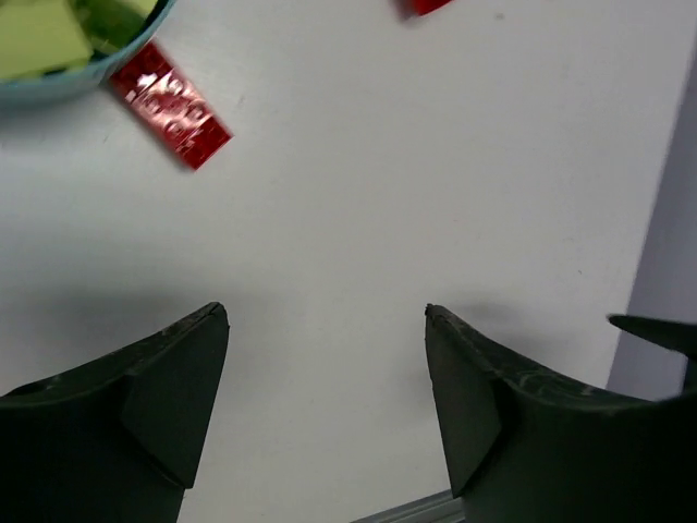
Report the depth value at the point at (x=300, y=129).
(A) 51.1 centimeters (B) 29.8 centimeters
(B) 29.8 centimeters

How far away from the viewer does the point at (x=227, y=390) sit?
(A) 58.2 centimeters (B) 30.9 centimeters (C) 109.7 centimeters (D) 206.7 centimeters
(B) 30.9 centimeters

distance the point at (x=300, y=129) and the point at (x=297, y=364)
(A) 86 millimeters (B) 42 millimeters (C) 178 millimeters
(C) 178 millimeters

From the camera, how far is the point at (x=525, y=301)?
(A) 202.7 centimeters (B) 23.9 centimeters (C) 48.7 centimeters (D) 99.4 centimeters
(C) 48.7 centimeters

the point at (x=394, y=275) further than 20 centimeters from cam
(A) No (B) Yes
(B) Yes

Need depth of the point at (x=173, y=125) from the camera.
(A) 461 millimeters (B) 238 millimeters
(B) 238 millimeters

